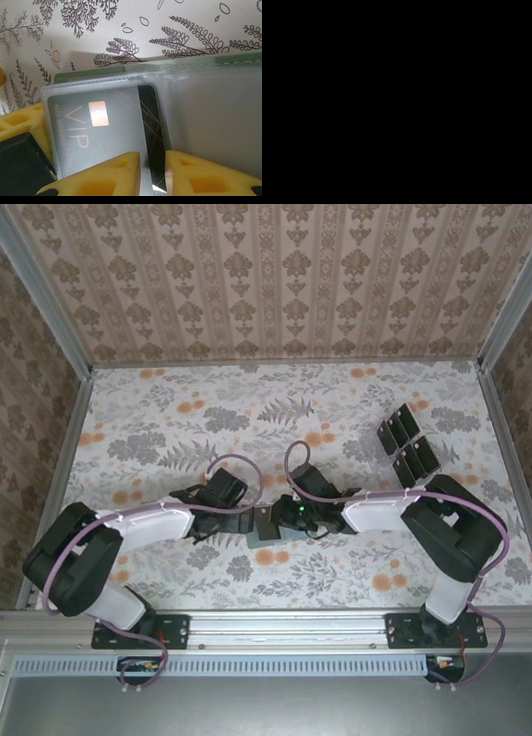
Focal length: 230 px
The forward distance from the fingertips along the gripper's pointing direction to the black credit card located at (149,109) is 0.8cm.
Getting the TCP in line with the black credit card located at (149,109) takes 0.1cm left and 1.9cm up.
